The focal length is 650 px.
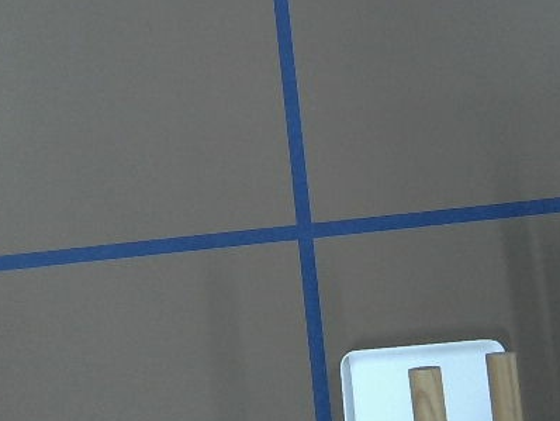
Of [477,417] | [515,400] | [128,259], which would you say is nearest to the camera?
[515,400]

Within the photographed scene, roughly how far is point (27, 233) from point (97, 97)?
103 mm

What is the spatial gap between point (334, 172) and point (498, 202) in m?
0.113

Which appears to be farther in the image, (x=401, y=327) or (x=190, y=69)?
(x=190, y=69)

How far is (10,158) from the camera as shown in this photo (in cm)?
45.9

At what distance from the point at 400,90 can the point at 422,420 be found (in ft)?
0.782

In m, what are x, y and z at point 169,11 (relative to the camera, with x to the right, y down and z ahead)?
(-0.078, -0.141, 0.467)

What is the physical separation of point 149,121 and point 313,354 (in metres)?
0.193

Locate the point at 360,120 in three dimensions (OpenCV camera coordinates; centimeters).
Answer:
(5.6, -6.2, 44.8)

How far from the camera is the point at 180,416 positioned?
0.430 meters

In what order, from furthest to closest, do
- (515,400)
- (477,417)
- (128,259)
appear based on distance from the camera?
(128,259) > (477,417) > (515,400)

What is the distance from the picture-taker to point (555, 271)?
42.7 centimetres

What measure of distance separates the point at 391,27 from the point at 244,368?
0.835 ft

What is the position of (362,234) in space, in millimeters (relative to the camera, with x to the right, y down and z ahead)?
(55, 16, 438)

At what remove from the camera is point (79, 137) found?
18.05 inches

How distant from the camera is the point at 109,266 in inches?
17.54

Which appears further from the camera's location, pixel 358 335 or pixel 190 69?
pixel 190 69

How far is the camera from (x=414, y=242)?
1.427 ft

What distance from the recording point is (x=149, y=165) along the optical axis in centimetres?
45.3

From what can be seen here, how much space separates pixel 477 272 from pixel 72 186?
27.9 centimetres

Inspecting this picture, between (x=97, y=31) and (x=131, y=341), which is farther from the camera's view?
(x=97, y=31)

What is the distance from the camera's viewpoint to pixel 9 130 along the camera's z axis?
0.462 metres

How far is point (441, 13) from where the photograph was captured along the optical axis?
455mm
